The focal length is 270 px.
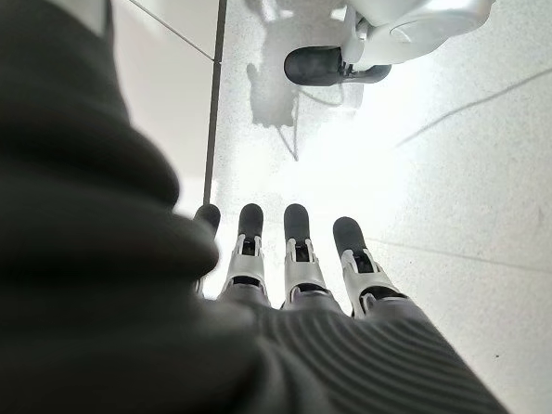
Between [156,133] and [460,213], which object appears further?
[460,213]

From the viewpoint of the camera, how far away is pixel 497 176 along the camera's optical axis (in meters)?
0.521

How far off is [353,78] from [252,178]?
0.870 feet

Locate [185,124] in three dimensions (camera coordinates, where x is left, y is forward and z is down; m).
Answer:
(0.141, 0.416, -0.128)

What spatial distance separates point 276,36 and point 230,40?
3.61 inches

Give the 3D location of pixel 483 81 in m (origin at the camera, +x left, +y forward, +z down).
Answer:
(-0.345, 0.498, -0.210)

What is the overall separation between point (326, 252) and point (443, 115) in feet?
1.076

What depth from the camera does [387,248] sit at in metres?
0.582

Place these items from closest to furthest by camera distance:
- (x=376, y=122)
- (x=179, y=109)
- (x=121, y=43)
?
(x=121, y=43) → (x=179, y=109) → (x=376, y=122)

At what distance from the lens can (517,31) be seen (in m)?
0.477

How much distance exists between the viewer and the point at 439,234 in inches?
21.90

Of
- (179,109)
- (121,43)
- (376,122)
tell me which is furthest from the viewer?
(376,122)

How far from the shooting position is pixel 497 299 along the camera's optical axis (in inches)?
21.97

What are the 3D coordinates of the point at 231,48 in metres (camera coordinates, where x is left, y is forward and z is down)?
(0.089, 0.543, -0.314)

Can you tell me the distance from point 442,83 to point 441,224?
25.0cm

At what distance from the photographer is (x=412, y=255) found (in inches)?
22.59

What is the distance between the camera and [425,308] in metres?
0.586

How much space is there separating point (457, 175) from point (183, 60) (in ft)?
1.649

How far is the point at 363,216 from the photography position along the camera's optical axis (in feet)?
1.889

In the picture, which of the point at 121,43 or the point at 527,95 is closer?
the point at 121,43

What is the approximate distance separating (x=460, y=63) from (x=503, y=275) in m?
0.385

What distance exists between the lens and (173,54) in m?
0.358
